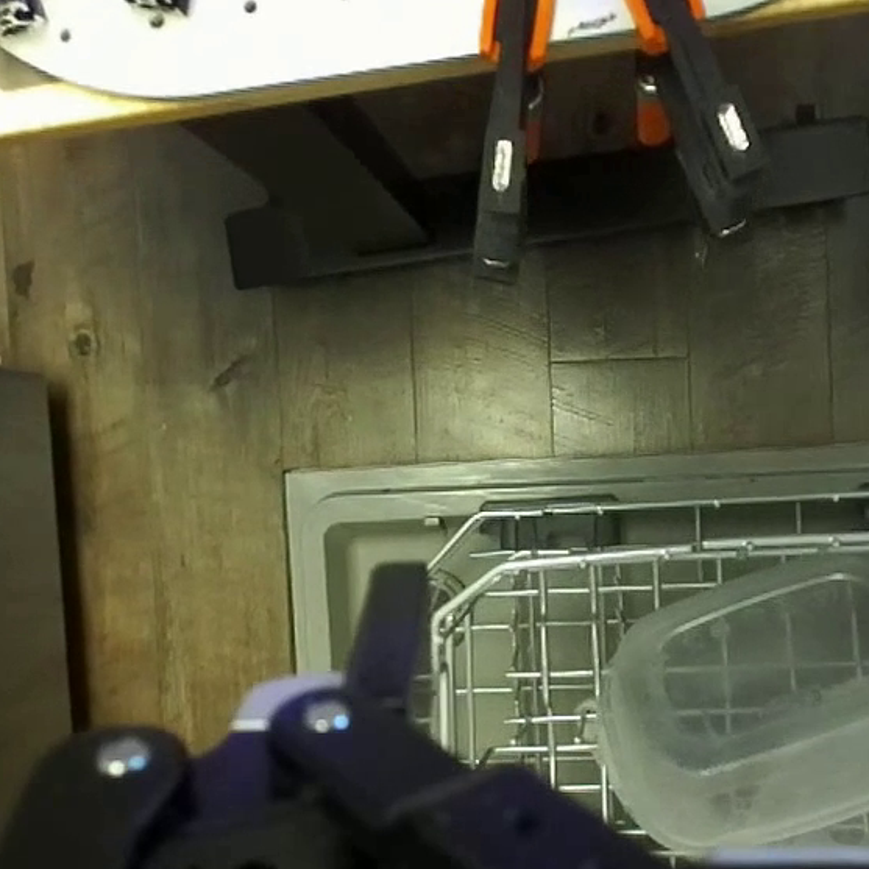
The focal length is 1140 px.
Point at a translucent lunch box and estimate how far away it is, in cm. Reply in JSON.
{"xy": [785, 715], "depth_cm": 62.4}
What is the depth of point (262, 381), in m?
1.312
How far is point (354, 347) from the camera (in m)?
1.305
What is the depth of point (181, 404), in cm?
131.7
